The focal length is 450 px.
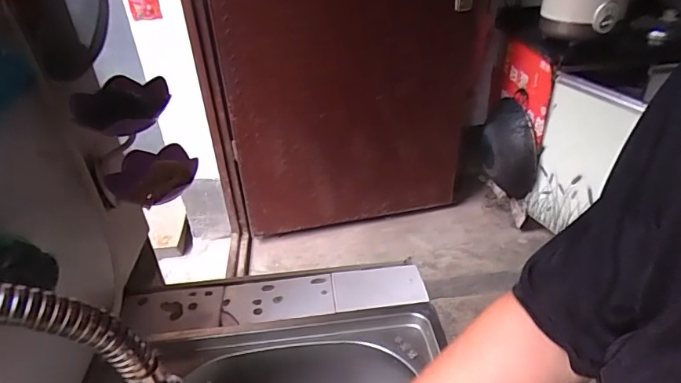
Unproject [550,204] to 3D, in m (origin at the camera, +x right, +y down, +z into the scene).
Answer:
(0.836, 0.052, 1.790)

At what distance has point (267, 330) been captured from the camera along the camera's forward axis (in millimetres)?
566

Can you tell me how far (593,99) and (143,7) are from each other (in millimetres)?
1646

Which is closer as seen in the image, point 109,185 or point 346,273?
point 109,185

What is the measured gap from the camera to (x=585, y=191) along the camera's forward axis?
5.423 ft

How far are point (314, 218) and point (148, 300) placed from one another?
4.725 feet

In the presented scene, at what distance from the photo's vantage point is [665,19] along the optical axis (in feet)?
5.576

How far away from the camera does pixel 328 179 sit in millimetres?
1953

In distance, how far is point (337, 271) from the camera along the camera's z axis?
64.8cm

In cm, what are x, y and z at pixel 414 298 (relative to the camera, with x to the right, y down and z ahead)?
(9.8, 14.1, 59.3)

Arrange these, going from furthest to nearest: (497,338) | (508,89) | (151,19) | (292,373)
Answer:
1. (508,89)
2. (151,19)
3. (292,373)
4. (497,338)

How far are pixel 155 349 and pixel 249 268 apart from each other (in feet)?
4.456

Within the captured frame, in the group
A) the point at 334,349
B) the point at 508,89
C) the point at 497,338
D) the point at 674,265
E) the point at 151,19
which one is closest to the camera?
the point at 674,265

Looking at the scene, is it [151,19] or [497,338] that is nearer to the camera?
[497,338]

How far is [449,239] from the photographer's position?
6.598ft

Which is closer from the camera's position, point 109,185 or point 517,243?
point 109,185

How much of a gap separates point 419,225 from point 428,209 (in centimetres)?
12.6

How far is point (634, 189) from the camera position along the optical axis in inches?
10.11

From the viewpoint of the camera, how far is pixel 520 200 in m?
1.953

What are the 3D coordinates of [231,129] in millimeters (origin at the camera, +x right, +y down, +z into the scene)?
(-424, -240, 1753)

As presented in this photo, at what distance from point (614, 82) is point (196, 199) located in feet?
5.745

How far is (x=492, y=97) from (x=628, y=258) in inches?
82.78

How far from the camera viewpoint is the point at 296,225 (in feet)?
6.663
